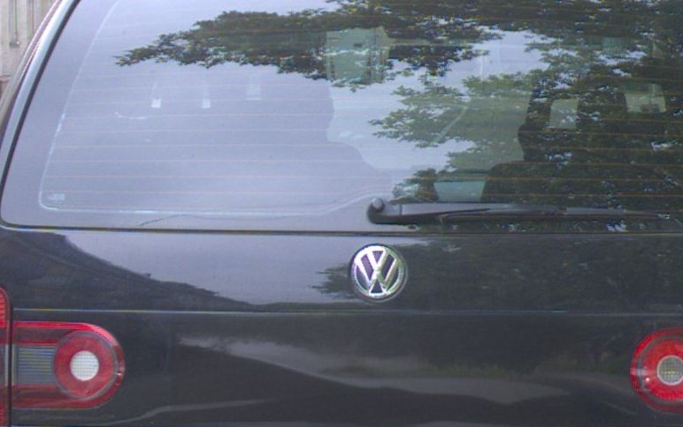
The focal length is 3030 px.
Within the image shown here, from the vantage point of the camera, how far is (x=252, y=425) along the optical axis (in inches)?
204

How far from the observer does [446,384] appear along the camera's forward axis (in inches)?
208

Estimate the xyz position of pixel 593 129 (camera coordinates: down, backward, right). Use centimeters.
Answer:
(-14, -519, 43)

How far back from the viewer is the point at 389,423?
518 centimetres

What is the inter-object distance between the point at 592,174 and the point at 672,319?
303mm

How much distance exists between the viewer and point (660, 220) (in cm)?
523

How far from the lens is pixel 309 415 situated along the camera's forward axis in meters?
5.18

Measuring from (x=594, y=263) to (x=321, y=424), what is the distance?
0.54 m

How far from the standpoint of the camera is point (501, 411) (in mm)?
5173

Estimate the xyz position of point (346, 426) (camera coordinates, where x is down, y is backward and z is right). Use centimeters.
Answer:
(36, -513, 1)

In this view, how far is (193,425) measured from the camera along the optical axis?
17.2 ft

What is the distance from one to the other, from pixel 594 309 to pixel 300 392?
1.71ft

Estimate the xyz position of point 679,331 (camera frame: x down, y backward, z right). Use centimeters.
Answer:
(20, -526, 59)

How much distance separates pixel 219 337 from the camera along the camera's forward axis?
5291 mm

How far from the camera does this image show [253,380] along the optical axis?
5.19m
